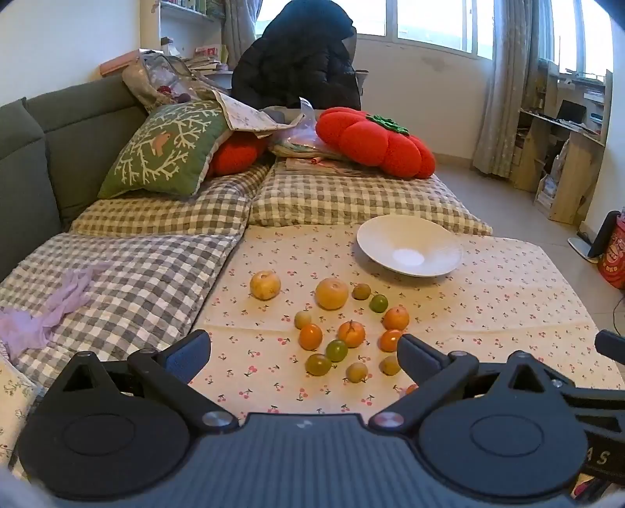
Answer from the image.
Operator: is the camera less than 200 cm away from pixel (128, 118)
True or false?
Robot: True.
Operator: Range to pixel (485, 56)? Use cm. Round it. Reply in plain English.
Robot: From the lens, pixel (485, 56) is about 169 cm away.
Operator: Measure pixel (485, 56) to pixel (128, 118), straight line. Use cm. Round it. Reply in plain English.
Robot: Measured point to point, pixel (485, 56) and pixel (128, 118) are 278 cm apart.
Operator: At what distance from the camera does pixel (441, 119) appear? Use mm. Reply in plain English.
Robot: The camera is separated from pixel (441, 119) by 2113 mm.
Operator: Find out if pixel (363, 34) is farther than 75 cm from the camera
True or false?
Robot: True.
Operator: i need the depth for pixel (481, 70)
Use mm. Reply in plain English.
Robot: The distance from the camera to pixel (481, 70) is 1762 mm.
